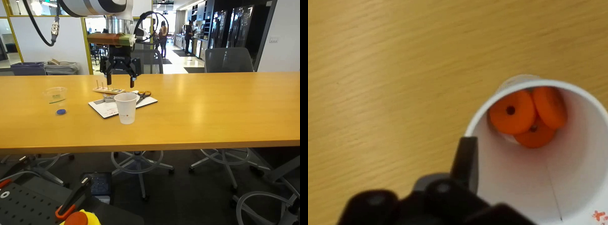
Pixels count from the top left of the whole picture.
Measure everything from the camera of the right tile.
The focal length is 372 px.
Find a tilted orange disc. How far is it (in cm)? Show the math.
Location: (551, 108)
Edges: (536, 112), (564, 102)
Apparent size = sqrt((564 - 536)^2 + (112 - 102)^2) = 30 px
Actual size ≈ 2.4 cm
Depth = focal length * actual size / apparent size = 372 * 2.4 / 30 = 29.8 cm
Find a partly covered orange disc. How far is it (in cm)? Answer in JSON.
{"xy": [535, 137], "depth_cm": 31.2}
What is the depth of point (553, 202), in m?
0.238
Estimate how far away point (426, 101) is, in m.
0.315
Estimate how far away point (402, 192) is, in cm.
33.4
